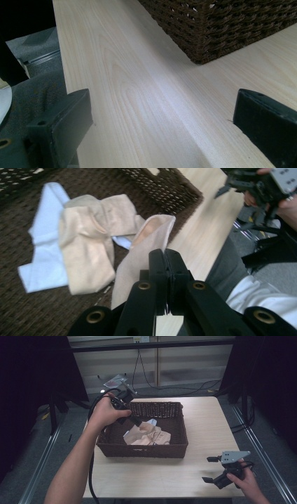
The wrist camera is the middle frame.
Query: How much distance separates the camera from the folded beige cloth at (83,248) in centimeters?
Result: 27.3
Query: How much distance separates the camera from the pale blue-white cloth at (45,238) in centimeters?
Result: 25.9
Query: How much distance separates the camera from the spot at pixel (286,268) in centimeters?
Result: 138.0
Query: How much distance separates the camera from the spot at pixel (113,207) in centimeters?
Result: 30.7
